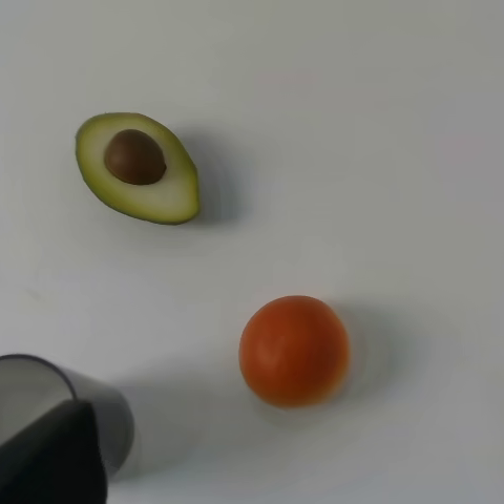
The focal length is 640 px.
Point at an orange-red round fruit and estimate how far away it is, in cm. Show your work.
Pixel: (295, 350)
Endpoints: (239, 352), (350, 352)
Size in pixels = 350 − 239 = 111 px
Actual size ≈ 6.5 cm
Depth = focal length × actual size / size in pixels = 640 × 6.5 / 111 = 37.5 cm
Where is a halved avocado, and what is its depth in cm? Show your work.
Pixel: (139, 168)
Endpoints: (79, 168), (195, 168)
Size in pixels = 195 − 79 = 116 px
Actual size ≈ 7.3 cm
Depth = focal length × actual size / size in pixels = 640 × 7.3 / 116 = 40.3 cm
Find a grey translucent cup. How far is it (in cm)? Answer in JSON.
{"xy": [48, 389], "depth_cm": 33.7}
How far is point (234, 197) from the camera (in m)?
0.452
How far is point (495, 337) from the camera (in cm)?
41.5
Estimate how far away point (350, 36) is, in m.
0.486
